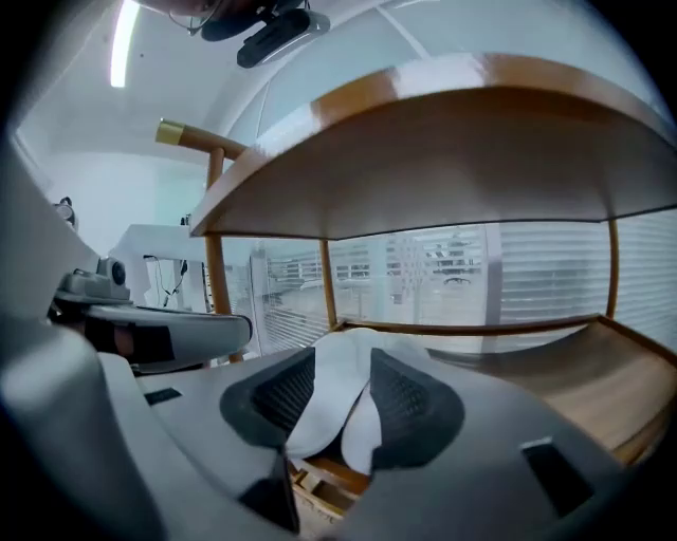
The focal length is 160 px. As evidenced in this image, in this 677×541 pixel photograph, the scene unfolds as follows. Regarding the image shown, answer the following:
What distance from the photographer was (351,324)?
36.7 cm

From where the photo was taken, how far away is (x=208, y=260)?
156 mm

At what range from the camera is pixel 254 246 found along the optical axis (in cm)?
83.2

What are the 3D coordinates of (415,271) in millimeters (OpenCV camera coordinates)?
(197, 4, 405)

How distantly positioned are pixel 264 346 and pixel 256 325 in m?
0.147

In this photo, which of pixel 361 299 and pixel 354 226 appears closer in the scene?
pixel 354 226

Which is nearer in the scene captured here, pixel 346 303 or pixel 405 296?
pixel 405 296

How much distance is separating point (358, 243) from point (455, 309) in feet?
1.104

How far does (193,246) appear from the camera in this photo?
20.98 inches

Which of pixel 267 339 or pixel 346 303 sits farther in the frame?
pixel 267 339

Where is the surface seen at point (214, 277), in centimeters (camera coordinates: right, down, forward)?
(-14.7, 0.9, 15.7)

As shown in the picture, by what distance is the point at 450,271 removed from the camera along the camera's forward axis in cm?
34.7

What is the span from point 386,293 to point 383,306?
0.045 m

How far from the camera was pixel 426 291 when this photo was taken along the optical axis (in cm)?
38.9

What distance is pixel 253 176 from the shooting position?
73mm

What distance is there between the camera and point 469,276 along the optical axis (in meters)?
0.318

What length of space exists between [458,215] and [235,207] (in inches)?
10.23

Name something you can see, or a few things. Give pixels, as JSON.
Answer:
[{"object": "wooden shelf", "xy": [592, 379]}]
